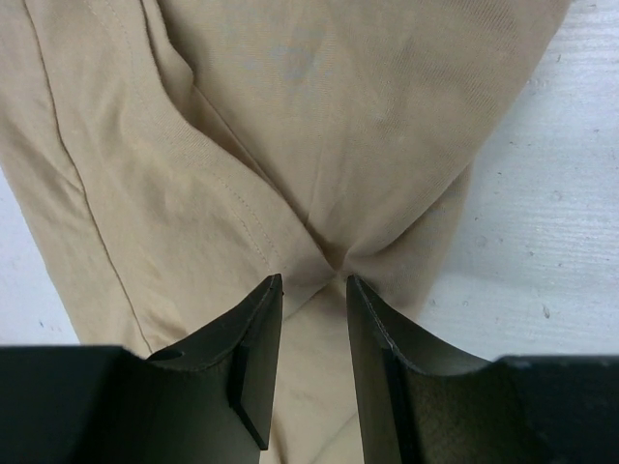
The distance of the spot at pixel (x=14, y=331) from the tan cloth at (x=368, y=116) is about 329 millimeters.
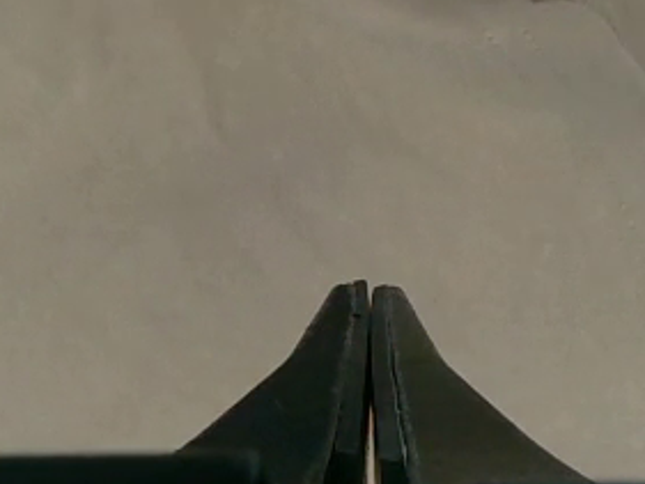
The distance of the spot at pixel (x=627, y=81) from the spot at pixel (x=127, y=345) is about 146 millimeters.
